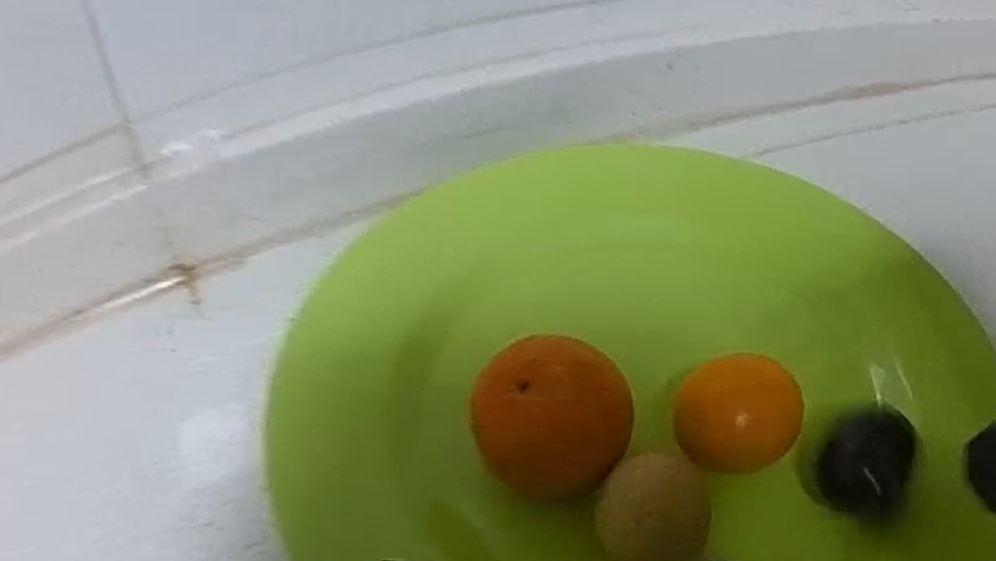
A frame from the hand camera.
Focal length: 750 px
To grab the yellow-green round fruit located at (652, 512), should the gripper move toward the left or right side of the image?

right

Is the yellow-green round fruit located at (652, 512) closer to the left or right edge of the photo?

right

